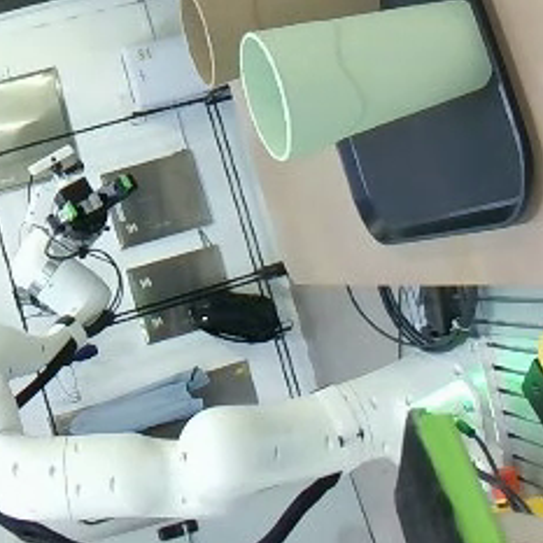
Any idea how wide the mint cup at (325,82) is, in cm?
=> Close to 7.0 centimetres.
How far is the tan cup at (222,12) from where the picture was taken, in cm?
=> It's 65.4 centimetres away.
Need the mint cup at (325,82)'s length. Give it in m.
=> That's around 0.170 metres.
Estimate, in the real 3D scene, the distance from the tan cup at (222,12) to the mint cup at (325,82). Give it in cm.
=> approx 16.9 centimetres
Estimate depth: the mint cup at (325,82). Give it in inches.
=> 20.1 inches from the camera.
